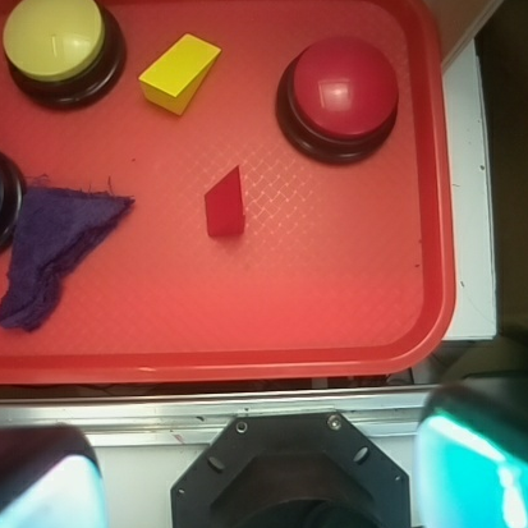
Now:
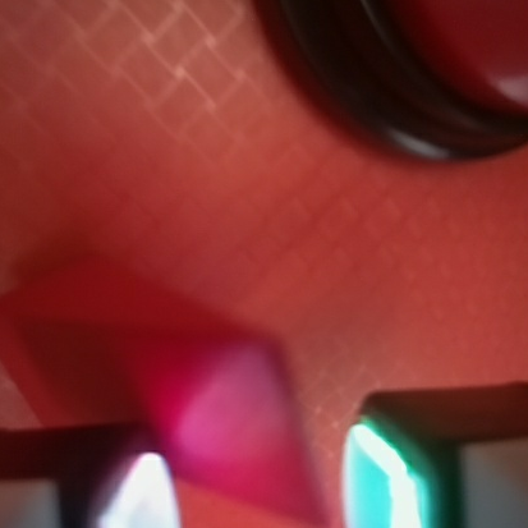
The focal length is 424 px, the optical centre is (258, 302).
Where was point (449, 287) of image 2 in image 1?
[360, 207]
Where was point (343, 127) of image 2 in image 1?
[315, 158]
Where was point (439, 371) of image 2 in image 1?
[365, 241]
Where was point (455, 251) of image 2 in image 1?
[360, 194]
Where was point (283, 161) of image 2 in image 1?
[298, 167]
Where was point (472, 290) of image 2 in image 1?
[370, 209]
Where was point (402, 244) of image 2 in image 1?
[339, 192]
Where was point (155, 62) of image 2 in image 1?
[263, 144]
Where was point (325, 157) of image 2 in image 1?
[310, 166]
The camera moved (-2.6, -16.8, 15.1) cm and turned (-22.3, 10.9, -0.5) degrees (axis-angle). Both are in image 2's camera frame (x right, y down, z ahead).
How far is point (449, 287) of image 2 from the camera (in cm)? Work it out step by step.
Same point in image 1: (360, 207)
Lens distortion: small
With the camera's turn undone = (360, 207) rotated by (22.3, -10.9, 0.5) degrees = (289, 13)
Parallax in y = 13 − 287 = -274 px
Pixels from centre = 13 − 302 = -289 px
Depth = (focal length × move down − pixels from centre × move ahead) / parallax = (424 × (-16.8) − (-289) × 15.1) / (-274) = (-7123.2 − (-4363.9)) / (-274) = -2759.3 / (-274) = 10.1 cm
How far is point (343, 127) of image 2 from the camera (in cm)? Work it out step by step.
Same point in image 1: (315, 158)
Lens distortion: small
With the camera's turn undone = (315, 158) rotated by (22.3, -10.9, 0.5) degrees = (239, -65)
Parallax in y = -65 − 127 = -192 px
Pixels from centre = -65 − 302 = -367 px
Depth = (focal length × move down − pixels from centre × move ahead) / parallax = (424 × (-16.8) − (-367) × 15.1) / (-192) = (-7123.2 − (-5541.7)) / (-192) = -1581.5 / (-192) = 8.2 cm
